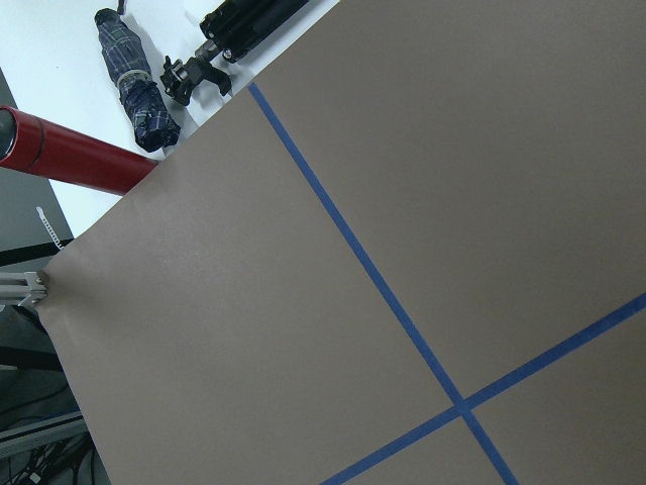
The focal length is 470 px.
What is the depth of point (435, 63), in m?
0.46
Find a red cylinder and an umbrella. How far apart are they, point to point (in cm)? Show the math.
Red cylinder: at (36, 147), depth ≈ 50.6 cm
Umbrella: at (155, 128), depth ≈ 64.4 cm
Gap in the image plane ≈ 9.6 cm
Depth gap = 64.4 − 50.6 = 13.8 cm
Distance = √(gap in the image plane² + depth gap²) = √(9.6² + 13.8²) = 16.8 cm
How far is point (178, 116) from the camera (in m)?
0.69
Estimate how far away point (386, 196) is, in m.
0.46
